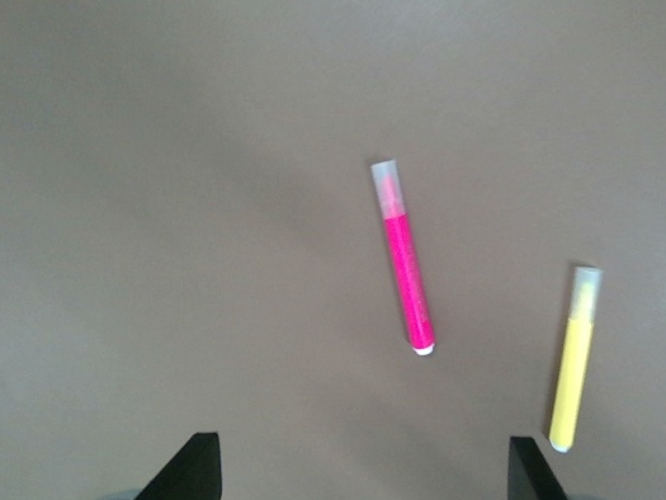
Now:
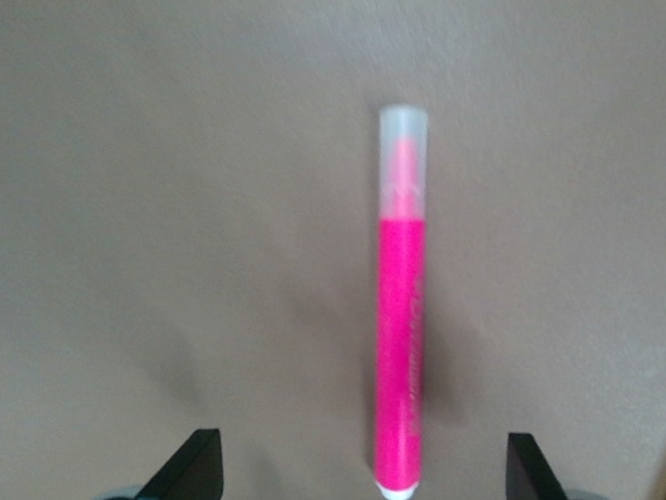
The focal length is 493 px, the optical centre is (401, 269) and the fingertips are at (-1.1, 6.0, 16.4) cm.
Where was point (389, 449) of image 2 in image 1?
[414, 328]
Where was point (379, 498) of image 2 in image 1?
[415, 356]
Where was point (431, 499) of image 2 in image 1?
[445, 353]
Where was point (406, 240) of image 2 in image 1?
[399, 227]
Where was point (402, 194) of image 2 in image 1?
[391, 205]
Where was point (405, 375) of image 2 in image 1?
[413, 291]
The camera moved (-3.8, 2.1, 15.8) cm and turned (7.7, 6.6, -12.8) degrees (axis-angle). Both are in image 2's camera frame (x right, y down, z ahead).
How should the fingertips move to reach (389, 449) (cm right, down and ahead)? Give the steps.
In image 1: (414, 328)
Lens distortion: small
Corrected for the turn = (414, 328) rotated by (-7.7, -6.6, 12.8) degrees = (336, 392)
Shift in y = 392 − 449 = -57 px
Pixels from centre = 392 − 269 = 123 px
Depth = (focal length × move down − pixels from centre × move ahead) / shift = (493 × 2.1 − 123 × 15.8) / (-57) = (1035.3 − 1943.4) / (-57) = -908.1 / (-57) = 15.9 cm
Right of the camera = (x − centre x) × depth / focal length = (389 − 401) × 15.9 / 493 = -0.4 cm
Down from the camera = (y − centre y) × depth / focal length = (449 − 269) × 15.9 / 493 = 5.8 cm
From the fingertips = (right, down, depth) − fingertips = (-0.4, 5.8, 15.9) − (-1.1, 6.0, 16.4) = (0.7, -0.2, -0.5) cm
Between the fingers? yes
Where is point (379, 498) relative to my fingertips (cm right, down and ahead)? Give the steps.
In image 1: (415, 356)
Lens distortion: small
Corrected for the turn = (415, 356) rotated by (-7.7, -6.6, 12.8) degrees = (330, 421)
Shift in y = 421 − 498 = -77 px
Pixels from centre = 421 − 269 = 152 px
Depth = (focal length × move down − pixels from centre × move ahead) / shift = (493 × 2.1 − 152 × 15.8) / (-77) = (1035.3 − 2401.6) / (-77) = -1366.3 / (-77) = 17.7 cm
Right of the camera = (x − centre x) × depth / focal length = (379 − 401) × 17.7 / 493 = -0.8 cm
Down from the camera = (y − centre y) × depth / focal length = (498 − 269) × 17.7 / 493 = 8.2 cm
From the fingertips = (right, down, depth) − fingertips = (-0.8, 8.2, 17.7) − (-1.1, 6.0, 16.4) = (0.3, 2.2, 1.3) cm
Between the fingers? no
